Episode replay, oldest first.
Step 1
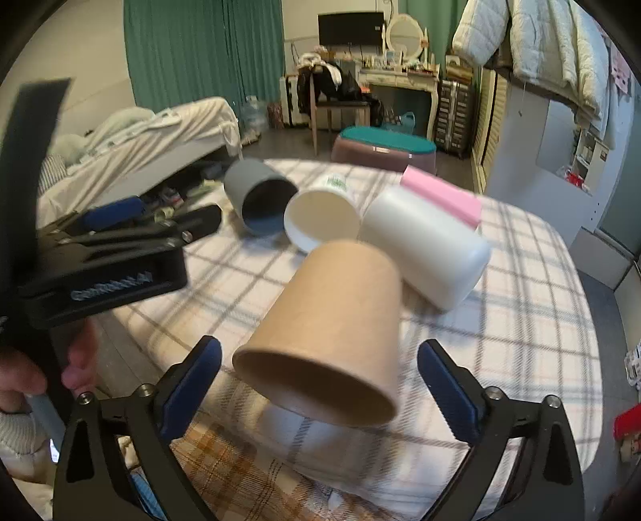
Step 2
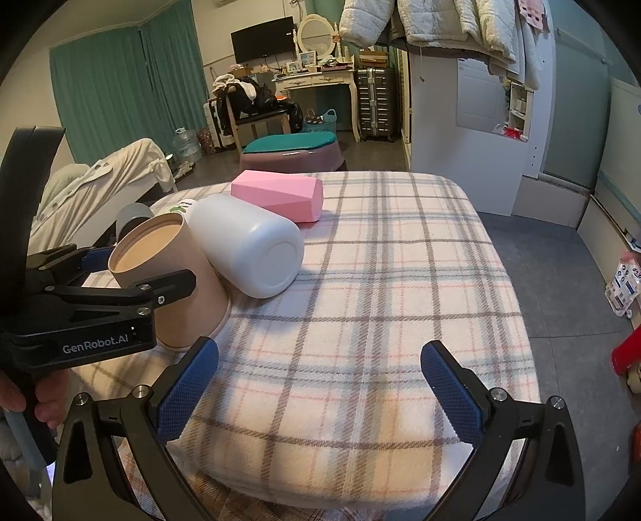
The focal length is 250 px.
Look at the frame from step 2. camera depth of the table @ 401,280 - 20.2 cm
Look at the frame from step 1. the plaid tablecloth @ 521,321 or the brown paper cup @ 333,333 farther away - The plaid tablecloth
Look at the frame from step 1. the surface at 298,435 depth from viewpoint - 13.2 cm
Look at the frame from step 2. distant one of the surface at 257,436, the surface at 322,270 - The surface at 322,270
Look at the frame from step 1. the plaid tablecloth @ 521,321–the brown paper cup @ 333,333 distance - 20.1 cm
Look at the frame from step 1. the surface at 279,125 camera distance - 257.7 cm
